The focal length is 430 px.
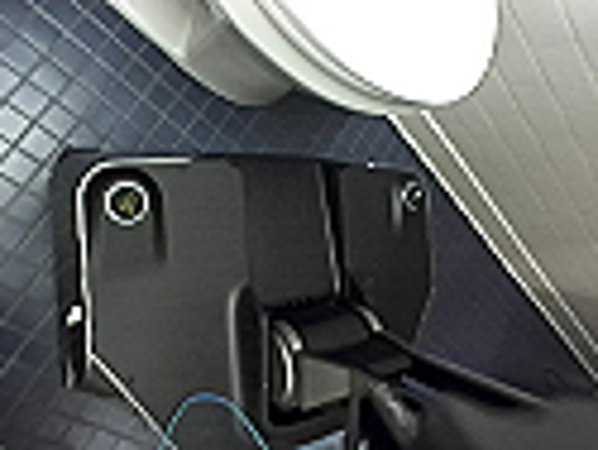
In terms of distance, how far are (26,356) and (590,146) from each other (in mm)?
1182

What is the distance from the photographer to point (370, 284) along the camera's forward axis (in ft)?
2.642

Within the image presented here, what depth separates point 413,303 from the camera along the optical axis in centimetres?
87.2

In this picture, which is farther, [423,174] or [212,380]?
[423,174]

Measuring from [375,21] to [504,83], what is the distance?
52.2 centimetres

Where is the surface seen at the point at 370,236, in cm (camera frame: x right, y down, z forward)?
(13.5, 2.3, 80.7)

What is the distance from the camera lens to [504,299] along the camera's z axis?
1619mm

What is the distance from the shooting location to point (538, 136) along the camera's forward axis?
97.2 cm

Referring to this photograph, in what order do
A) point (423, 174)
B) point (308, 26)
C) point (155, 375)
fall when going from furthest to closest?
point (423, 174) → point (155, 375) → point (308, 26)

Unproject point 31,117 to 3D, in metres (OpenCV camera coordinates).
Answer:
(-0.458, -0.184, 0.736)

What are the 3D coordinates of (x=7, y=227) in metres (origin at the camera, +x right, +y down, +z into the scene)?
(-0.495, 0.004, 0.725)

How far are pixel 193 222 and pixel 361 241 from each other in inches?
12.67

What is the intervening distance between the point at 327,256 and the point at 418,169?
606 mm

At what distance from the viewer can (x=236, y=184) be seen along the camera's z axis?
656mm

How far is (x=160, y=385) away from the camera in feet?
1.867

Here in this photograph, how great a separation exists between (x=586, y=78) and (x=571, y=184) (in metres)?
0.336

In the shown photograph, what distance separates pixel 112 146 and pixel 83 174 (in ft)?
0.865

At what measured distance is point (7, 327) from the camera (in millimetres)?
731

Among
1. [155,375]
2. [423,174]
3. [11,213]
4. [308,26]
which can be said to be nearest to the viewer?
[308,26]

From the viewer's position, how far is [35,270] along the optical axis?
750mm

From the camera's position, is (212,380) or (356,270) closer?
(212,380)

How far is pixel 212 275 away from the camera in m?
0.624

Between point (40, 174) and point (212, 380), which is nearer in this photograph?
point (212, 380)
